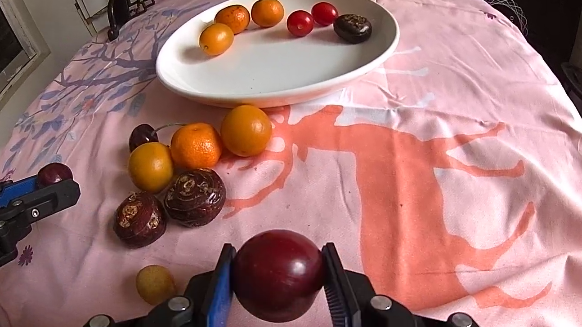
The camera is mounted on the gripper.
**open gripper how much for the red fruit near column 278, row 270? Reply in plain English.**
The red fruit near column 278, row 270: about 0.037 m.

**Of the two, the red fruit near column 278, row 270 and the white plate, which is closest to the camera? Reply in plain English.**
Pretty sure it's the red fruit.

